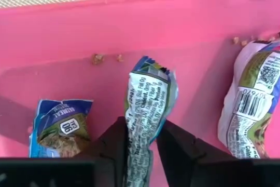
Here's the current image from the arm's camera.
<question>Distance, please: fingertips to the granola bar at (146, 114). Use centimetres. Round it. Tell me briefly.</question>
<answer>That's about 3 cm.</answer>
